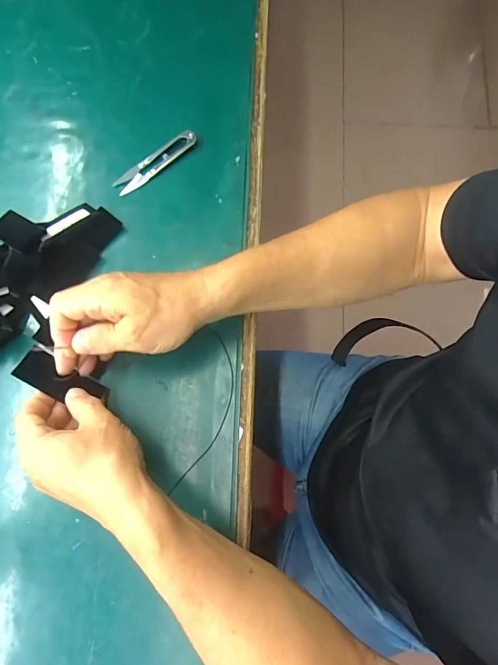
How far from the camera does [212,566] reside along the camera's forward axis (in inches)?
10.33

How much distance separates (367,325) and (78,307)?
0.422 metres

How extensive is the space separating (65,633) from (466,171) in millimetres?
1721

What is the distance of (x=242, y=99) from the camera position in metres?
0.473

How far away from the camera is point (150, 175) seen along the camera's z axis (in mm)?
434

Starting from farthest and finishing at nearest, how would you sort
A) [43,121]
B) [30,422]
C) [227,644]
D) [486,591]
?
[43,121], [30,422], [227,644], [486,591]

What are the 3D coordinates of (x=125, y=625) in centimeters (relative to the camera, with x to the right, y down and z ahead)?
(-10.4, 24.8, 31.7)

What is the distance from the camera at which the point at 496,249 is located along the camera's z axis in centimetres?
28.9

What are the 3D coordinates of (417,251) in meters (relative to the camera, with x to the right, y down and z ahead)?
(0.149, -0.071, 0.358)

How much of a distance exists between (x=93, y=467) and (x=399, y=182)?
1546 millimetres

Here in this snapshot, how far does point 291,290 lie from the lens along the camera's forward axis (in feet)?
1.132

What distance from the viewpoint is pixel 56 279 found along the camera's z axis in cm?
39.8

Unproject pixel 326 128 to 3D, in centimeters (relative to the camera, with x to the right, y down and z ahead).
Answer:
(34.1, -89.6, 180.9)

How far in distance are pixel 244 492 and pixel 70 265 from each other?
28.2cm

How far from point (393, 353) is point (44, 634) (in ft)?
1.760

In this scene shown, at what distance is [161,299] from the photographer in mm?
303

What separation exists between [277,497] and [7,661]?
818 mm

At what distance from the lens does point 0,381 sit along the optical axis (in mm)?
378

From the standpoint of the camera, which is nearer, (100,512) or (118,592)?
(100,512)

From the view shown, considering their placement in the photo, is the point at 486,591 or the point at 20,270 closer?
the point at 486,591

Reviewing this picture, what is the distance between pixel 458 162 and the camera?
147.1cm

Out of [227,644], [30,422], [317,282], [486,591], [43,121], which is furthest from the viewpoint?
[43,121]

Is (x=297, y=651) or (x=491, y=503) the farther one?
(x=297, y=651)
